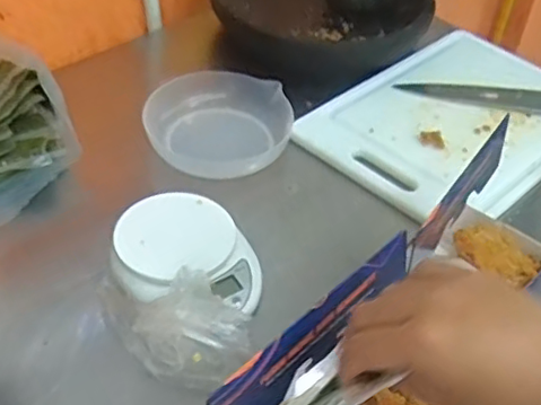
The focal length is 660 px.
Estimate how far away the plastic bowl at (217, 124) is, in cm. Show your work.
Opposite edges: (141, 120), (294, 120)
True size ≈ 16.9 cm
Size in the image = 294 − 141 = 153 px
Distance from the camera = focal length × true size ÷ size in the image = 660 × 16.9 ÷ 153 = 72.9 cm
